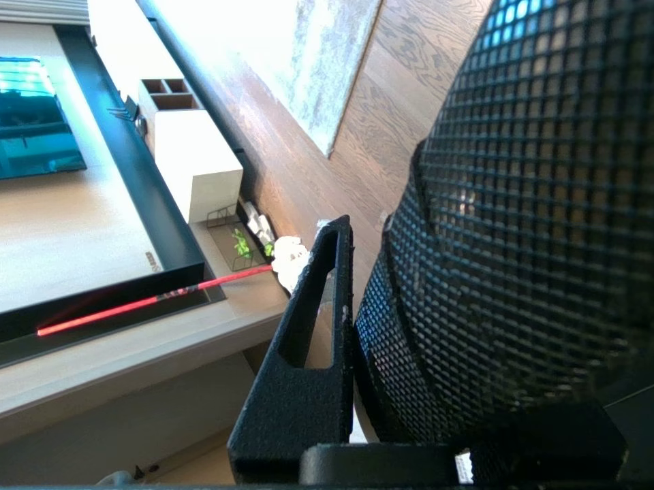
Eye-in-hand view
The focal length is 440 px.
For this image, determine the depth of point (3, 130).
~290.9 cm
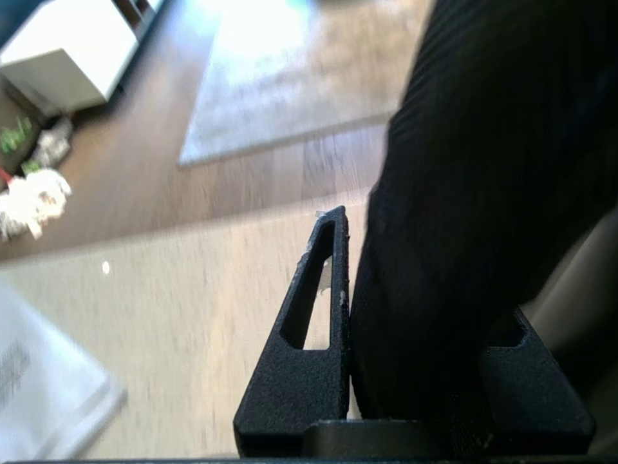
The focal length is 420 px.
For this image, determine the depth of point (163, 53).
~271.2 cm
